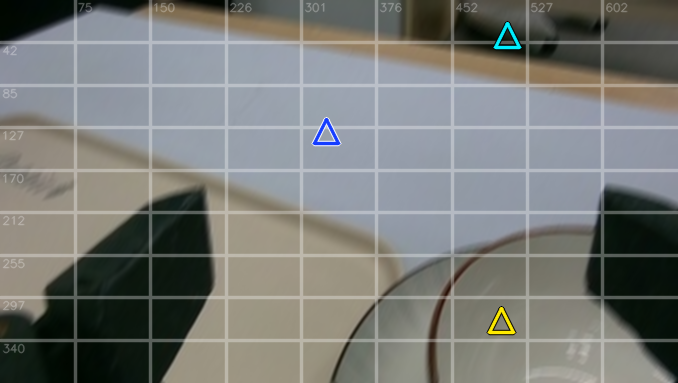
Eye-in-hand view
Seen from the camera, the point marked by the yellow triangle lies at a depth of 6.8 inches.
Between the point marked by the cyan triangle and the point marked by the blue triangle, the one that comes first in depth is the point marked by the blue triangle.
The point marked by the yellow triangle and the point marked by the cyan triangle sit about 69.0 inches from each other.
